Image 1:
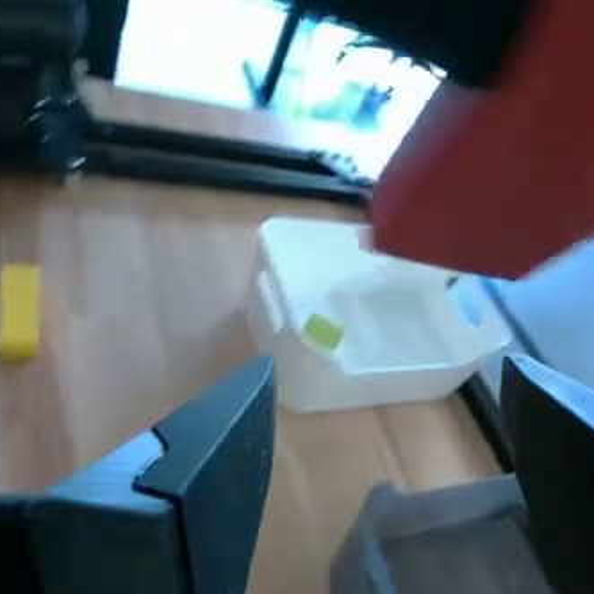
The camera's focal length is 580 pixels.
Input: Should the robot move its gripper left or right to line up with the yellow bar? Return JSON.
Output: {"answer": "left"}
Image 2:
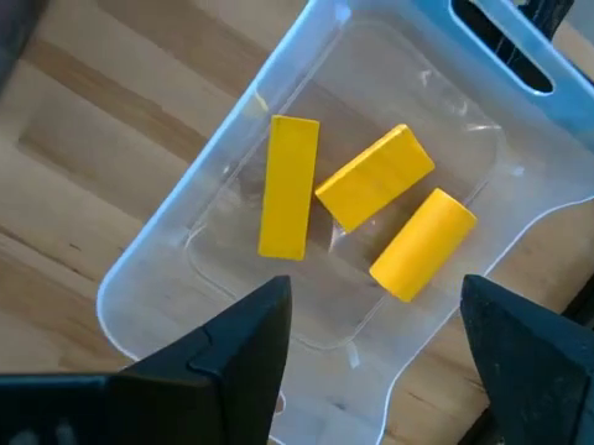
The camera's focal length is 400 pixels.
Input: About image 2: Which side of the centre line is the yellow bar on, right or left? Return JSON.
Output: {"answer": "right"}
